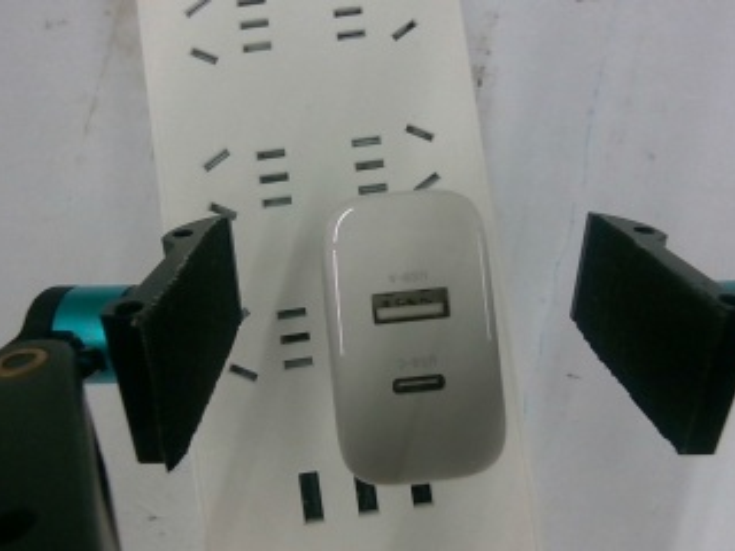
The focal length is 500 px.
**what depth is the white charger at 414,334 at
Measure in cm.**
around 9.8 cm

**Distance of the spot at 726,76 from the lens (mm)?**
around 165 mm

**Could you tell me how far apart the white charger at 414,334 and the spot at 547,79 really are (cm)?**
around 11.2 cm

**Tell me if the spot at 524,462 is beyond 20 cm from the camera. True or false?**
false

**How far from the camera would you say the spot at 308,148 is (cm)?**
around 13.1 cm

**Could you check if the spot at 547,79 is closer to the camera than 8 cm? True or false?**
false

